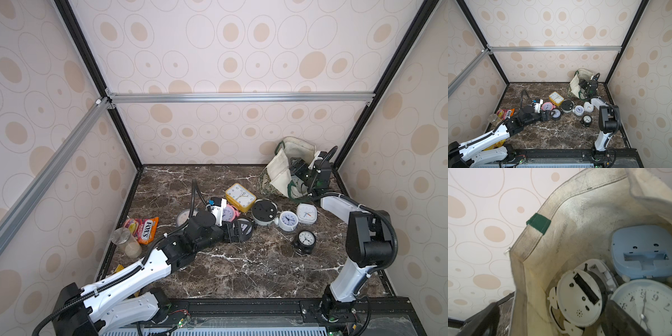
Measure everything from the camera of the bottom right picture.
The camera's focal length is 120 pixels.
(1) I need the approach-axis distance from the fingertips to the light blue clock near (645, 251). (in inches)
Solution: 4 inches
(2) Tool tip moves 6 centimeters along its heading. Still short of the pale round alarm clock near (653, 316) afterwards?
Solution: nope
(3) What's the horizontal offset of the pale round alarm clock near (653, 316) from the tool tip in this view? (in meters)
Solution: 0.13 meters right
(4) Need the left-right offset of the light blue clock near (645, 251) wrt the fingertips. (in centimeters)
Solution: 15 centimeters right
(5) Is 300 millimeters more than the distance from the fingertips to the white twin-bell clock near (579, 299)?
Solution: yep
